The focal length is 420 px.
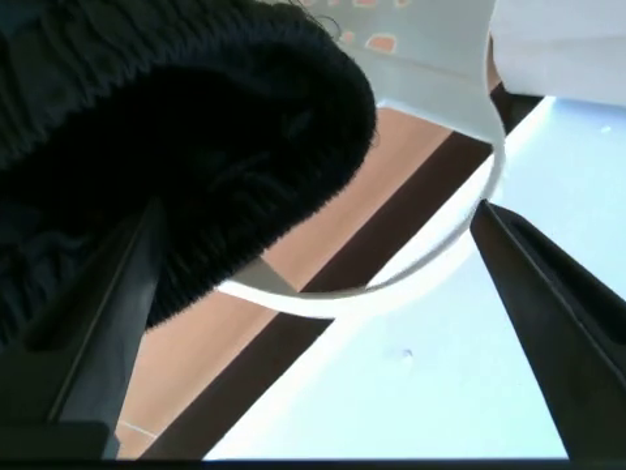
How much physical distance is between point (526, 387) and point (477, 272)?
0.152m

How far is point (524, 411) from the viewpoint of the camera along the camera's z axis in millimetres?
433

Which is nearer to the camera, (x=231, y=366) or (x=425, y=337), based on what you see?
(x=425, y=337)

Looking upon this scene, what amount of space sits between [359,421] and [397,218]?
1.007ft

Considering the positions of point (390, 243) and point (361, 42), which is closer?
point (361, 42)

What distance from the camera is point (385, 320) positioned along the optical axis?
1.907ft

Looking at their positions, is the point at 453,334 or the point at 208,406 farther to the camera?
the point at 208,406

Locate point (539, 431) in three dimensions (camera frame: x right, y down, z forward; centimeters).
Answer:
(21.8, 19.0, 41.7)

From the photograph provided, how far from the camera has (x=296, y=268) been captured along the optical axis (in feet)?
2.161

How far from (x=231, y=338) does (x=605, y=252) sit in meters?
0.502

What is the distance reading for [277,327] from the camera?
660 millimetres

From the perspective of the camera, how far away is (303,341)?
622mm

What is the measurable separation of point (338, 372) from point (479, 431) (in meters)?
0.186

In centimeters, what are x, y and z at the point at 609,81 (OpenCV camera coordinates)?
(39.7, -20.5, 58.3)

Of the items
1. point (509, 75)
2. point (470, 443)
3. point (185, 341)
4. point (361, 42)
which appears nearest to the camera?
point (361, 42)

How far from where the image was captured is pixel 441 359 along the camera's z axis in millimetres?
510

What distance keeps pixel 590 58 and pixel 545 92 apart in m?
0.096

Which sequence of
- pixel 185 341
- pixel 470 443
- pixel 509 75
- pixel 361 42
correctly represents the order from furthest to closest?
pixel 509 75
pixel 185 341
pixel 470 443
pixel 361 42

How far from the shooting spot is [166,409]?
0.642 m

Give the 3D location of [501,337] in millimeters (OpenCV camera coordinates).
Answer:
(213, 116, 489)

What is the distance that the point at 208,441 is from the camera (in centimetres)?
59.8

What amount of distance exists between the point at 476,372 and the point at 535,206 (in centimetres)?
23.5

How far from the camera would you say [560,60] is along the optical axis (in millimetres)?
619
